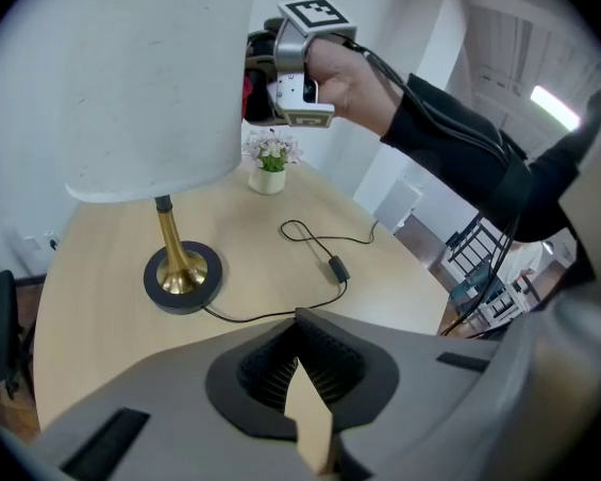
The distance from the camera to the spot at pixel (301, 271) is 14 inches.
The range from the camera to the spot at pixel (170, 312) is 7 inches.
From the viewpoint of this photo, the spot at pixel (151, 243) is 10 inches away.
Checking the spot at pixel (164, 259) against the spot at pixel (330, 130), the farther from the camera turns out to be the spot at pixel (330, 130).
